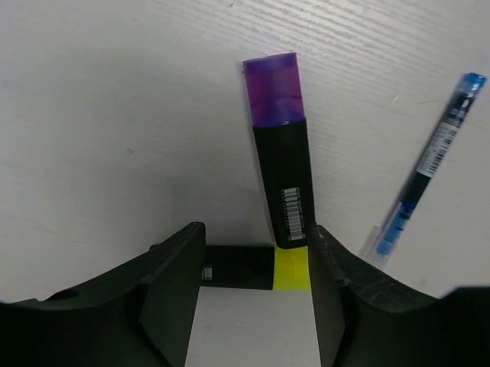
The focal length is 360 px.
I need to move sideways to line up with the blue pen seen at (472,82), and the move is eleven centimetres to the right.
The distance separating the purple-capped marker seen at (273,85) from the fingertips is seven centimetres.
